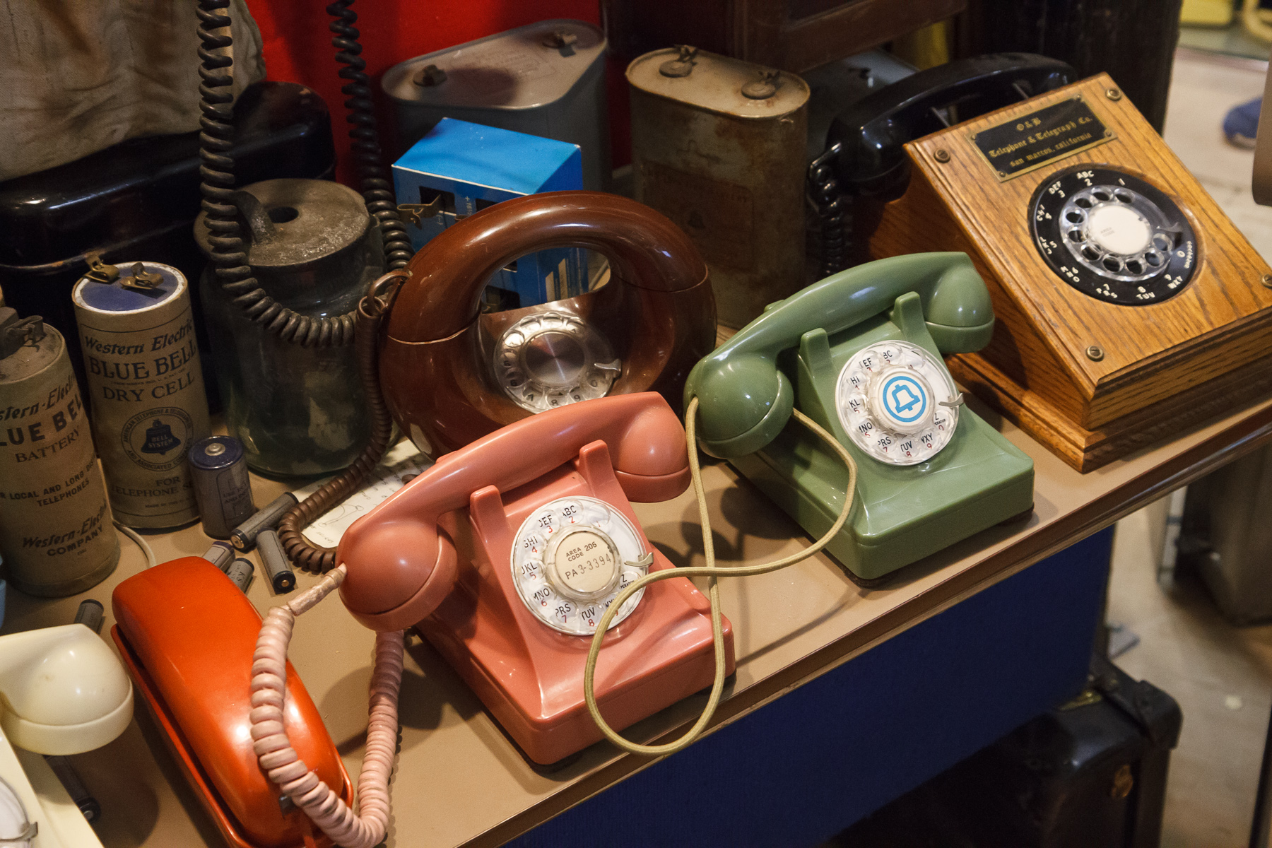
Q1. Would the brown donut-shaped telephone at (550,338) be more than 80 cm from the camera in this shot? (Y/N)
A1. Y

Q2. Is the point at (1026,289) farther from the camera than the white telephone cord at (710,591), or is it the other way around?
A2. The point at (1026,289)

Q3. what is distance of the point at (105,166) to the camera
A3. Approximately 117.7 cm

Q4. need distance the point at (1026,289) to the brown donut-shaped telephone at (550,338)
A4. Approximately 32.7 cm

